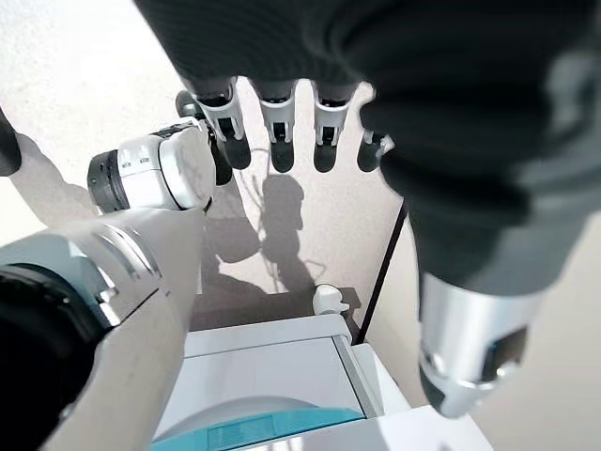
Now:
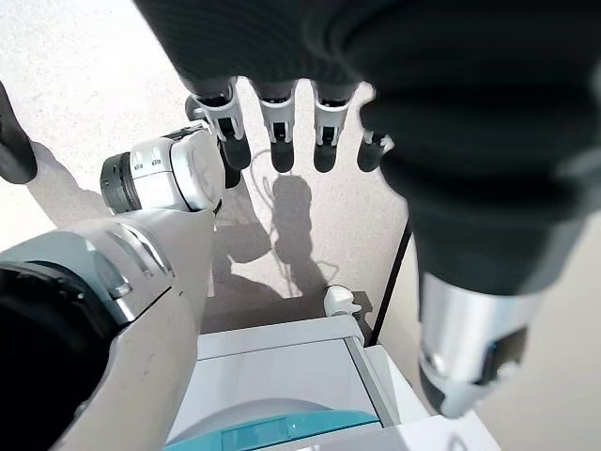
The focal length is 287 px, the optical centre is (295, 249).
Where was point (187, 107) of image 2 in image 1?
[177, 103]
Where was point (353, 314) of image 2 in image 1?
[341, 313]
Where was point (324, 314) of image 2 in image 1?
[312, 312]
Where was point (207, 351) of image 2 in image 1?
[193, 349]
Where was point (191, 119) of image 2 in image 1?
[181, 116]
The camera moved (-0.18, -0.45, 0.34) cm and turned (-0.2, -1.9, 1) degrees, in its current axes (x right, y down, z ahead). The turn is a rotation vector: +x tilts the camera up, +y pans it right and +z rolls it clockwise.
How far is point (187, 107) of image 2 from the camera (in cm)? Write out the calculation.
Match in image 1: (177, 103)
Lens distortion: small
With the camera's turn undone = (177, 103) rotated by (0.2, 1.9, -1) degrees = (185, 106)
Disparity in x = 185 − 187 = -2 px, too small to triangulate
Depth by eye ≈ 54.9 cm
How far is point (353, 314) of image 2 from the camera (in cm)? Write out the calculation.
Match in image 1: (341, 313)
Lens distortion: small
With the camera's turn undone = (341, 313) rotated by (0.2, 1.9, -1) degrees = (352, 311)
Disparity in y = 311 − 314 = -3 px, too small to triangulate
Depth by eye ≈ 83.6 cm
